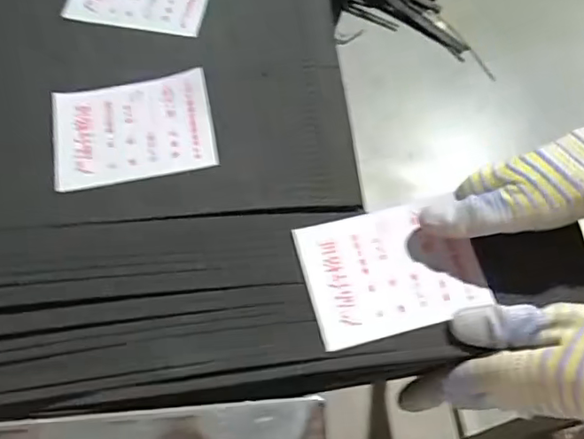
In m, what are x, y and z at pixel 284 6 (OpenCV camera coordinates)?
(-0.006, -0.162, 0.427)

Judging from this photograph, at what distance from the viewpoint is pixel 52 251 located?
348 mm

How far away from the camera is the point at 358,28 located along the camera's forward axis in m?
1.63

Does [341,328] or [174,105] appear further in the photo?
[174,105]

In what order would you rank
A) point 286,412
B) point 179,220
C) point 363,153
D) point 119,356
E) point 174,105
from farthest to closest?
point 363,153, point 174,105, point 179,220, point 119,356, point 286,412

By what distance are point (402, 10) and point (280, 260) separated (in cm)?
154.1

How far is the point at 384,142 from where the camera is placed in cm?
150.1

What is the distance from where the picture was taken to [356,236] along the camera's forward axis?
0.35 metres

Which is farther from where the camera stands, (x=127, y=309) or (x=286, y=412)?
(x=127, y=309)

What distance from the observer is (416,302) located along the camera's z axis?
33.7 cm

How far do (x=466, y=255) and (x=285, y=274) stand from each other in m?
0.11

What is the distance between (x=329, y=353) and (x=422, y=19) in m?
1.57

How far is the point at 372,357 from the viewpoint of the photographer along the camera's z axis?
0.32 m

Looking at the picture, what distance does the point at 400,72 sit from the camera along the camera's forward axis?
1598 millimetres

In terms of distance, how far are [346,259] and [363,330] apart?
0.145 ft

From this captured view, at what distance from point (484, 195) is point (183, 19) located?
0.25 m

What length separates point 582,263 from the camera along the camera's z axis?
0.42 metres

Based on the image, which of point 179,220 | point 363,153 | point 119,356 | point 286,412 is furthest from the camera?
point 363,153

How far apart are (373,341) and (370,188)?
1.16 metres

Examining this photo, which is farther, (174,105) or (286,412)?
(174,105)

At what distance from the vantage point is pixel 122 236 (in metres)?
0.35

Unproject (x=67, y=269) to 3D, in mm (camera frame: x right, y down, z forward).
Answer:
(-137, 30, 342)

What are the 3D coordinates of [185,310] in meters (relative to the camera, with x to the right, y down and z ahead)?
(-0.063, 0.054, 0.333)
